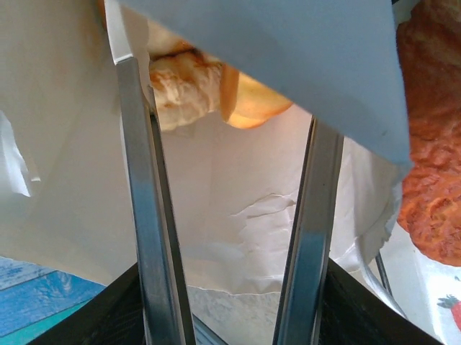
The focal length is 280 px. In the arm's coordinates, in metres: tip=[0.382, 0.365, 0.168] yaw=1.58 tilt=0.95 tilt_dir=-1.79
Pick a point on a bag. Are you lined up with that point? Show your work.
Bag: pixel (238, 208)
Spot straight below the gripper: (395, 192)
Error right in the picture: about -0.120 m
Error up in the picture: about -0.048 m
Picture right, in the arm's axes = (cos(yaw), sin(yaw)) = (cos(1.58), sin(1.58)) = (-0.009, 1.000)
Picture up, in the arm's axes = (-sin(yaw), cos(yaw)) = (-1.000, -0.009)
Move = error right * picture right + error up * picture up = -0.120 * (-0.009, 1.000) + (-0.048) * (-1.000, -0.009) = (0.049, -0.120) m
Goal = tip + move = (0.382, 0.365) + (0.049, -0.120) = (0.431, 0.245) m
Length of the move = sqrt(0.049^2 + (-0.120)^2) = 0.130 m
Lined up (within 0.02 m)? 0.130 >= 0.02, so no
